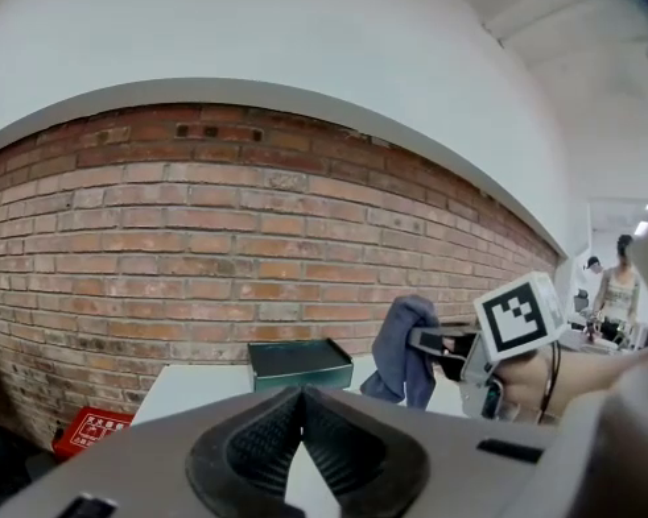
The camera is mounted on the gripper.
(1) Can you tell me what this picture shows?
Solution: A black gripper points toward a white table with a dark green box on it, while another hand-held gripper holds a blue-grey cloth in front of a brick wall.
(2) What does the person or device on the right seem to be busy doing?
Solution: Holding up a dark blue-grey cloth
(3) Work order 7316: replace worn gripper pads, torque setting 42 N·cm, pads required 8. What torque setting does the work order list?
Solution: 42 N·cm
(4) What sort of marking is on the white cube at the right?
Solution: A black-and-white square marker pattern
(5) What is the depth value of the brick wall at pixel column 209, row 240? Reply in plain English.
Solution: Around 445 millimeters.
